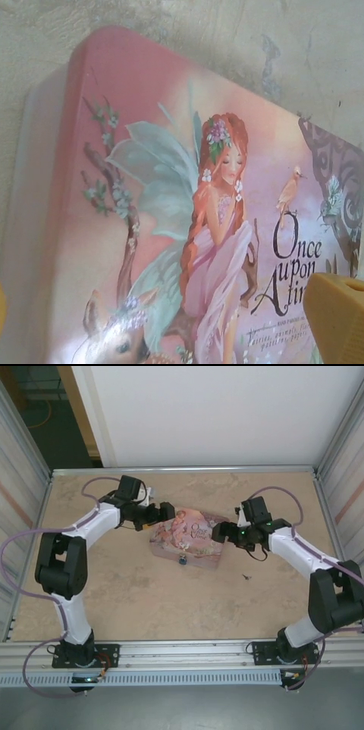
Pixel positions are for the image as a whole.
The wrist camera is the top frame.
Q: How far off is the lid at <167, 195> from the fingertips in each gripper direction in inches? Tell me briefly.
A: 0.2 inches right, 0.5 inches up and 1.4 inches forward.
